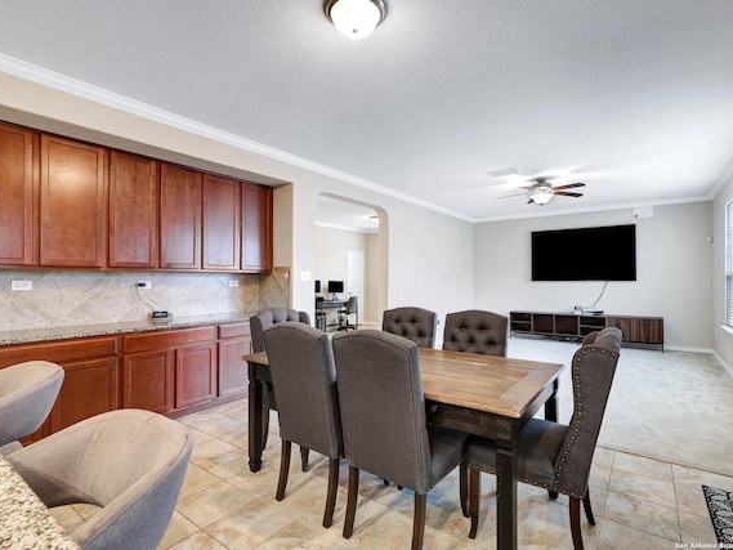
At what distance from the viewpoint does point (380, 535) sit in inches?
74.3

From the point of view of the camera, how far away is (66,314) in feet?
10.7

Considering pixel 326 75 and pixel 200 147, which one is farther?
pixel 200 147

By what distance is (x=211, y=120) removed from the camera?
331 centimetres

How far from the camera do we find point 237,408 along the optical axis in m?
3.77

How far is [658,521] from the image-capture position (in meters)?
1.96

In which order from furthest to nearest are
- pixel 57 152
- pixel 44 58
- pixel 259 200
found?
pixel 259 200, pixel 57 152, pixel 44 58

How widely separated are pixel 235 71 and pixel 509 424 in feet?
8.75

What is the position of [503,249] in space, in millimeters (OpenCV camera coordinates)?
(3028, -573, 8279)

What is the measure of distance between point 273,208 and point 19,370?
314 centimetres

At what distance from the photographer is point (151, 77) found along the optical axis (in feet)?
8.62

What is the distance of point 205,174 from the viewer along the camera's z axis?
3898 mm

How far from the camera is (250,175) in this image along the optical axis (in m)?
3.99

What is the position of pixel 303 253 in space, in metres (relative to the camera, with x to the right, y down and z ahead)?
(-0.72, -0.25, 4.35)

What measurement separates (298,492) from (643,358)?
5917 mm

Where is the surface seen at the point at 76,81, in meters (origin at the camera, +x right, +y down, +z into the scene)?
(-2.03, -1.35, 2.68)

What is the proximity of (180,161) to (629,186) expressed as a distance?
600 cm

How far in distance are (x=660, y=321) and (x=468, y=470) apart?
19.9 ft

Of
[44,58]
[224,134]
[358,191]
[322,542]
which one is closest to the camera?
[322,542]

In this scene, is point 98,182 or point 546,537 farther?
point 98,182

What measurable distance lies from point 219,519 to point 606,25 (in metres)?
3.44

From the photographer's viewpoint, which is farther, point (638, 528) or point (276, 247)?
point (276, 247)

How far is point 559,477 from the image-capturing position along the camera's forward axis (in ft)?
5.35
